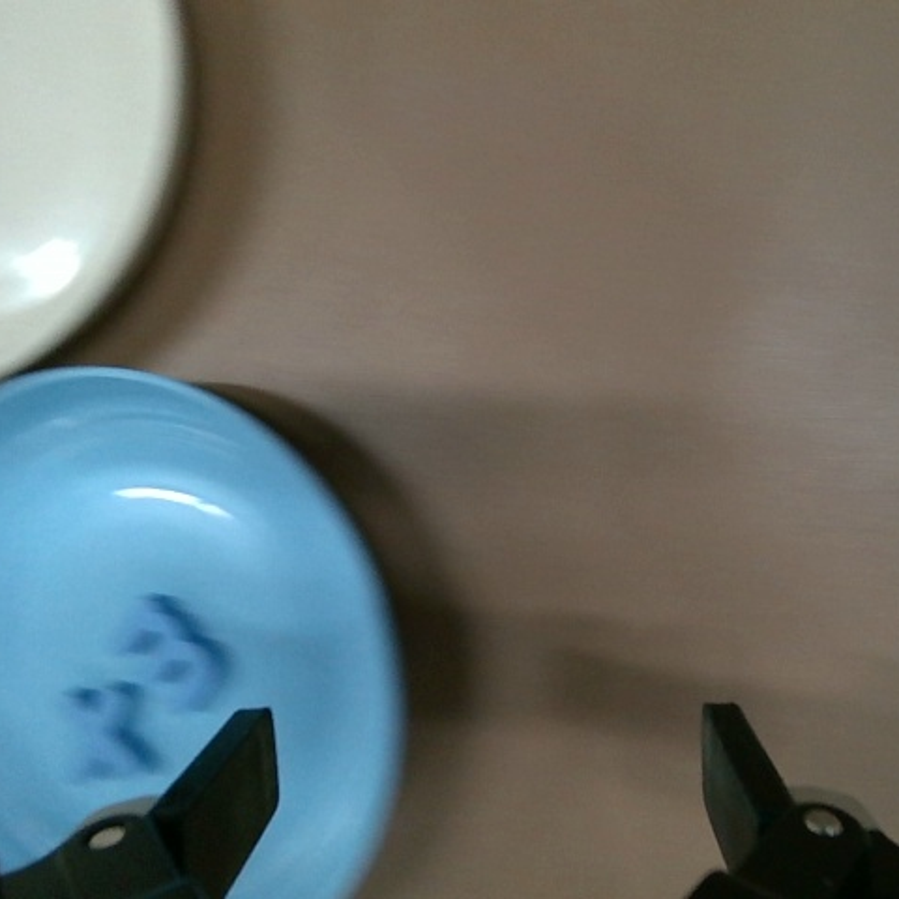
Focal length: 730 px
<question>Does the direction the gripper faces take it within 4 cm of the blue plate near 309,562? (Y/N)</question>
<answer>N</answer>
<question>sideways move needed to align with the cream-beige plate near 12,280? Measure in cm. Roughly is fine.</question>
<answer>Looks like 18 cm to the left.</answer>
<question>Is it an upward or downward move in the gripper's image to point at the cream-beige plate near 12,280?</question>
<answer>Up, in its own frame.</answer>
<question>With 6 cm more along my pointing direction, would I still be short of the cream-beige plate near 12,280? (Y/N)</question>
<answer>Y</answer>
